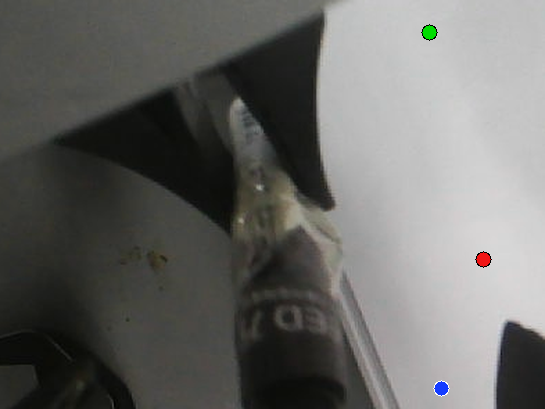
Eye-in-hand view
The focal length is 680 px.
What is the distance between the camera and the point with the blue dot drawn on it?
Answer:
37.8 cm
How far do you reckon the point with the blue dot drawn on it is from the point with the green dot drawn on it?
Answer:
19.9 cm
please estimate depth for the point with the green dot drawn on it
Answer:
38.2 cm
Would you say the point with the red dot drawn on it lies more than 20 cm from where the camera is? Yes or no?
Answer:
yes
